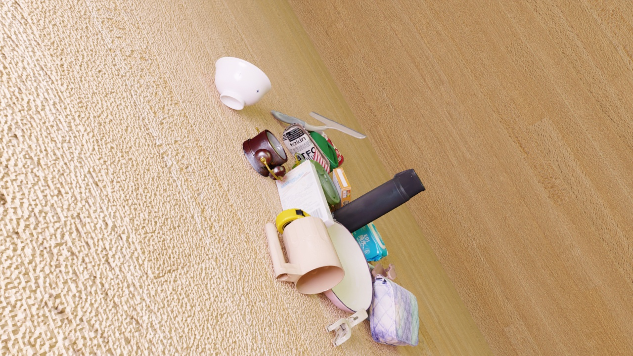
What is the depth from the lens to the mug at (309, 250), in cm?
75.0
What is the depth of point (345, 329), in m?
0.761
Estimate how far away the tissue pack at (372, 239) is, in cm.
125.7
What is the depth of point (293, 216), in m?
0.787
